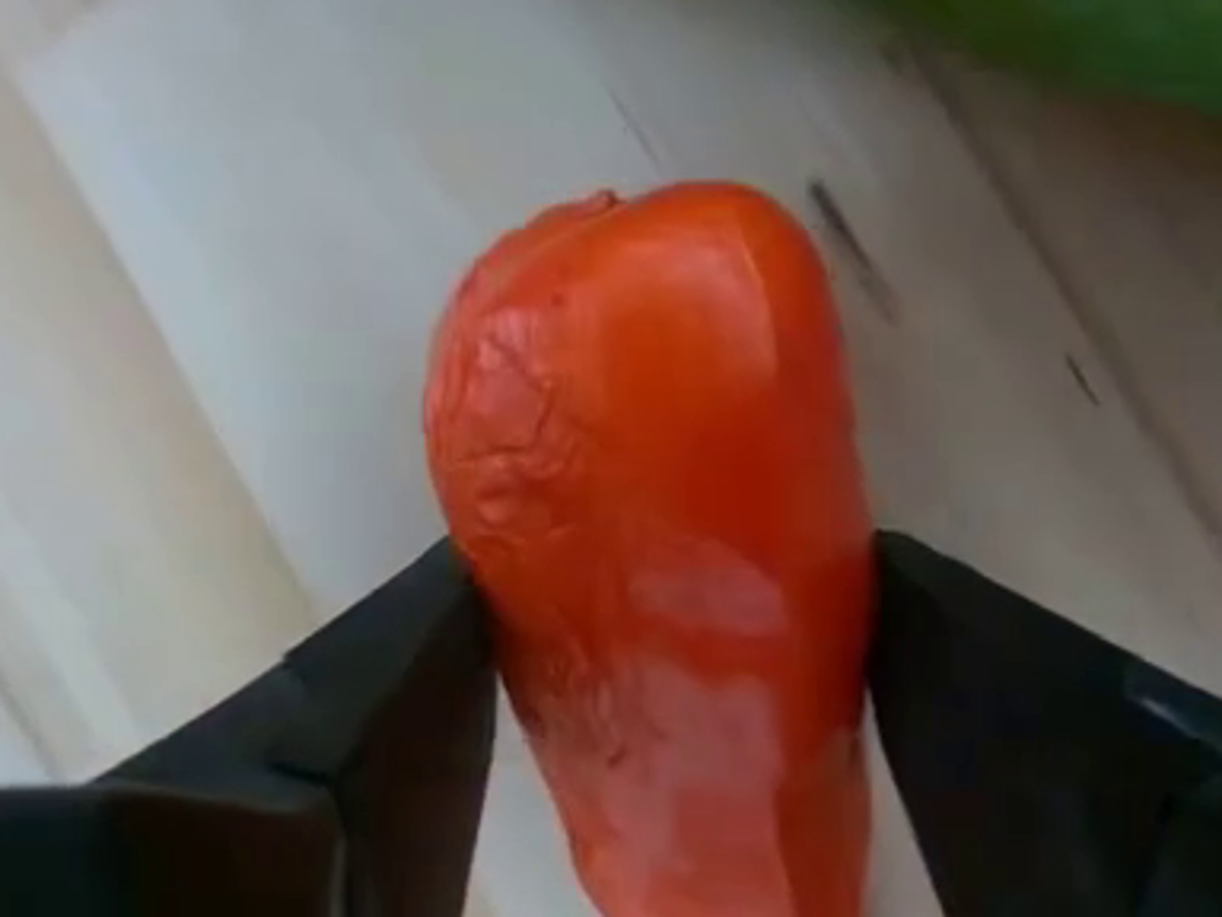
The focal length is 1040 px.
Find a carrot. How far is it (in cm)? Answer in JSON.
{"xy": [644, 456], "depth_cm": 8.0}
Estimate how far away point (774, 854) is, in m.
0.09
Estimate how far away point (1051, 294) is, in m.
0.11
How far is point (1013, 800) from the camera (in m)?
0.07
